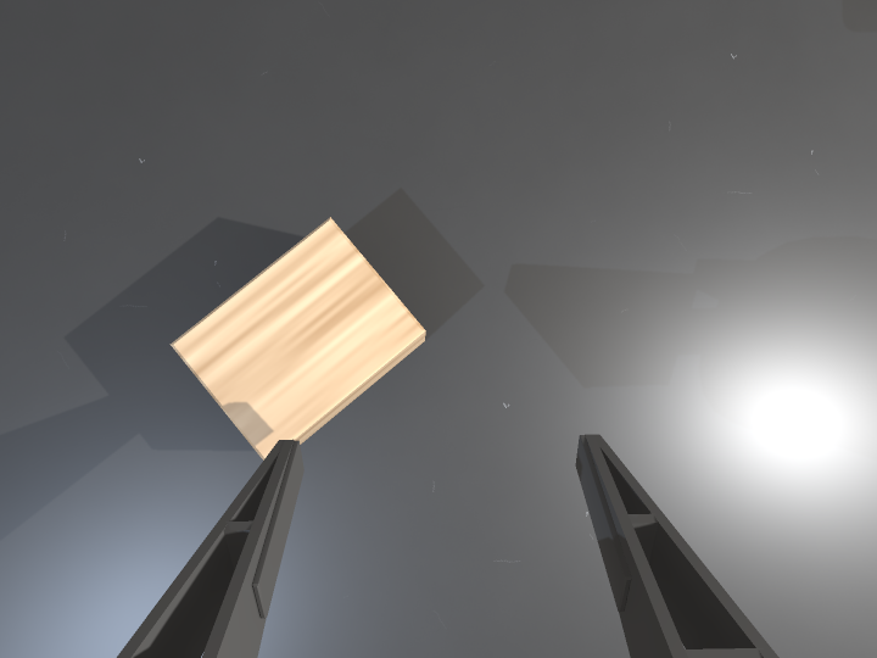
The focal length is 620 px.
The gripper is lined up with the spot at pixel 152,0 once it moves 0.134 meters left and 0.090 meters up.
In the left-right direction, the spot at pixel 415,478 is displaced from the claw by 0.009 meters left.
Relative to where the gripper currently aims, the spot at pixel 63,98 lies 0.172 meters left and 0.051 meters up.
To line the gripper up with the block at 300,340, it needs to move 0.051 meters left.
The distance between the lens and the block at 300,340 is 0.229 meters.
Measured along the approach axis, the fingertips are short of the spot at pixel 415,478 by 0.087 meters.
